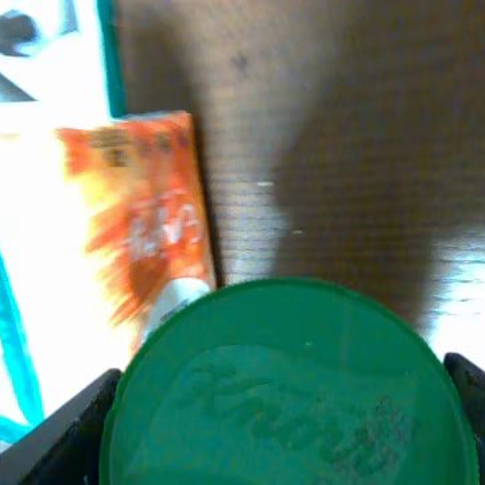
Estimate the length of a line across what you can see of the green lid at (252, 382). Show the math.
Actual size ≈ 5.7 cm
Opposite edges: (120, 382), (450, 382)
Size in the image = 450 - 120 = 330 px
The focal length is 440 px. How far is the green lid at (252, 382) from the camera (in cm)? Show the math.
Depth = focal length × actual size / size in the image = 440 × 5.7 / 330 = 7.6 cm
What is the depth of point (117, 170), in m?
0.109
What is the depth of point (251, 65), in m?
0.124
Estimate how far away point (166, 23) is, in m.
0.130
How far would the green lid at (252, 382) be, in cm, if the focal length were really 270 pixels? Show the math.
Depth = focal length × actual size / size in the image = 270 × 5.7 / 330 = 4.7 cm
